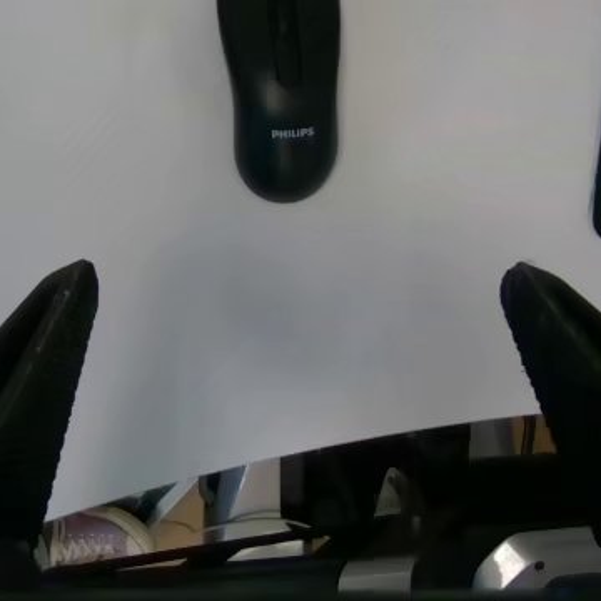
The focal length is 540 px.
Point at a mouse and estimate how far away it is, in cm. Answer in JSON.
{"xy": [281, 101], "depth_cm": 25.5}
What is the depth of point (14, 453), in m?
0.08
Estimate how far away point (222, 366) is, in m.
0.33
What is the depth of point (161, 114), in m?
0.28
